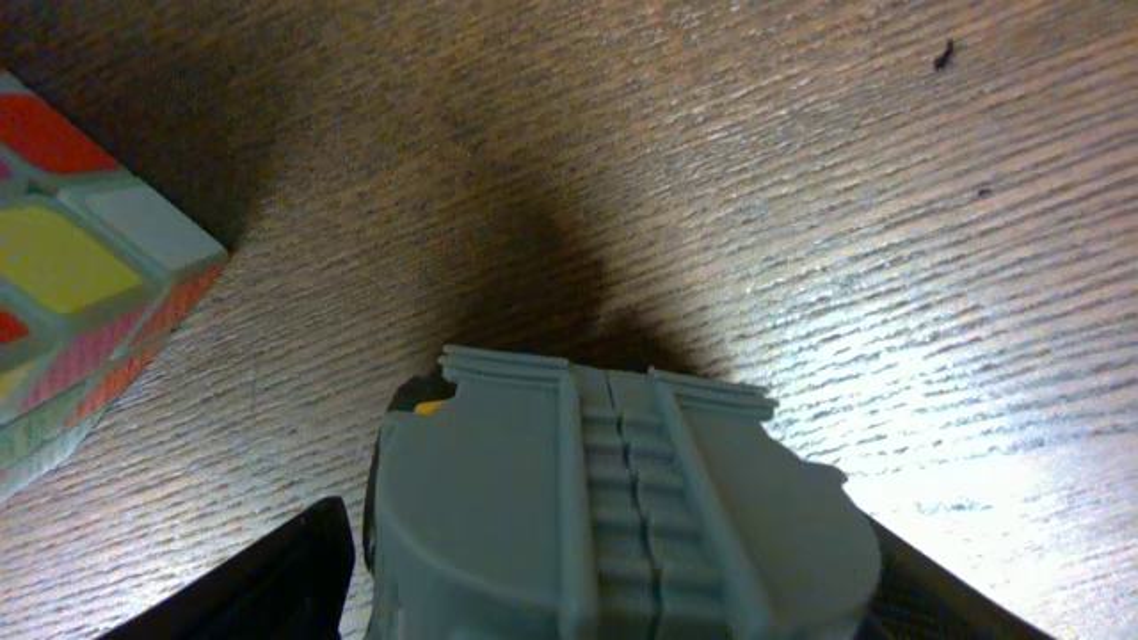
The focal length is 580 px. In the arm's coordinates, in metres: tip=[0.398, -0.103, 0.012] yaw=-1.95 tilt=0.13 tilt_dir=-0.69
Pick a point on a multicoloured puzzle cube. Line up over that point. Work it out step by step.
Multicoloured puzzle cube: at (112, 264)
Where the gripper would land: (559, 461)
Gap right in the image: about -0.059 m
Gap up in the image: about 0.046 m
Image right, in the arm's axes = (cos(yaw), sin(yaw)) = (cos(-1.95), sin(-1.95)) = (-0.370, -0.929)
Image up, in the arm's axes = (-sin(yaw), cos(yaw)) = (0.929, -0.370)
Move = gap right * image right + gap up * image up = -0.059 * (-0.370, -0.929) + 0.046 * (0.929, -0.370) = (0.065, 0.038) m
Target = tip + move = (0.398, -0.103) + (0.065, 0.038) = (0.463, -0.065) m
Distance to move = sqrt(0.065^2 + 0.038^2) = 0.075 m
Already lined up (within 0.02 m)? 0.075 >= 0.02, so no
